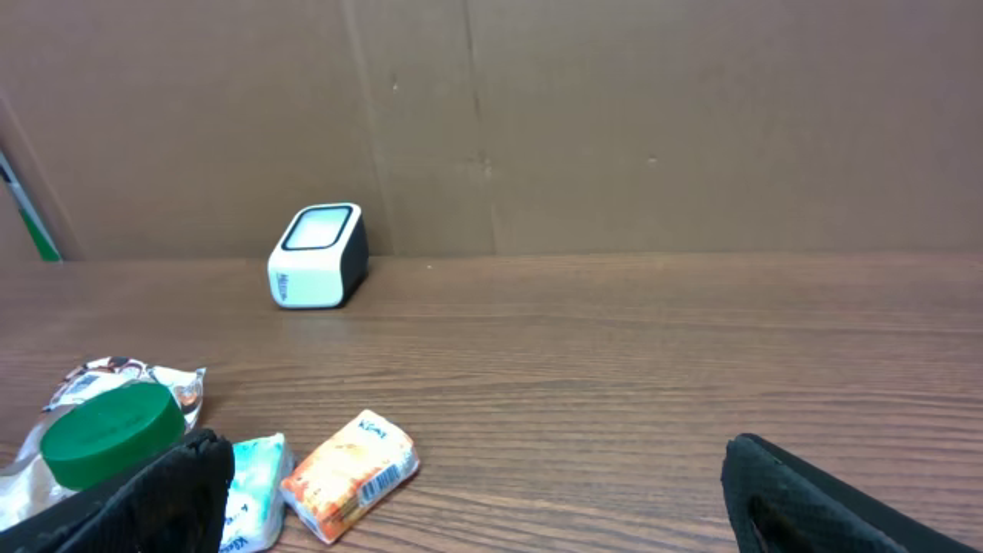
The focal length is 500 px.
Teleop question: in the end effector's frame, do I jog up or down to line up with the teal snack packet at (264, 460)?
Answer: down
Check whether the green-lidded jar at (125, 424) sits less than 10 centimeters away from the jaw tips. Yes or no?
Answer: no
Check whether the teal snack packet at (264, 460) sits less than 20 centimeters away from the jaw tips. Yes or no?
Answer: no
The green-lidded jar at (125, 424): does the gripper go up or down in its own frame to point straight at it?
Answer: down
